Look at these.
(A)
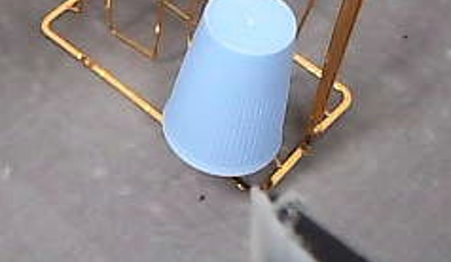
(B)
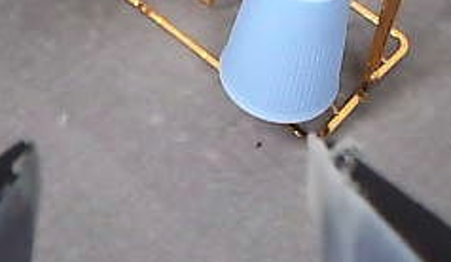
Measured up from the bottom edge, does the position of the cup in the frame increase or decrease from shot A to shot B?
Increase.
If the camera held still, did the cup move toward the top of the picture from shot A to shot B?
Yes.
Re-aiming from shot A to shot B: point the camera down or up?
Down.
